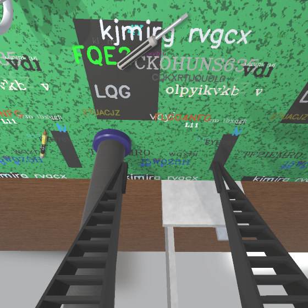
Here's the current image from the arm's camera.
| the pencil @ <43, 144> behind the screwdriver @ <145, 46> (depth) (cm) | 18 |
| sensor-to-surface at <144, 103> distance (cm) | 40 |
| distance from camera to the surface at <192, 68> (cm) | 34 |
| the surface at <156, 56> range from camera (cm) | 33 |
| the surface at <240, 29> depth (from camera) (cm) | 30 |
